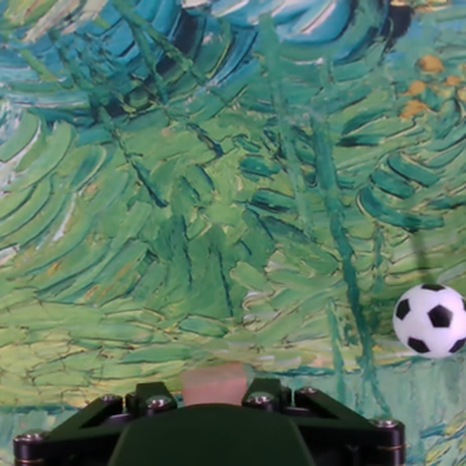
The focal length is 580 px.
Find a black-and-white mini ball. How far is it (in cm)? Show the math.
Location: (431, 319)
Endpoints: (433, 285), (433, 357)
Apparent size = 357 − 285 = 72 px
Real size ≈ 3.3 cm
Distance from the camera = focal length × real size / apparent size = 580 × 3.3 / 72 = 26.6 cm
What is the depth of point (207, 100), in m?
0.291
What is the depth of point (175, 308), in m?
0.294
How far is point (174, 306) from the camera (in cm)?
29.4
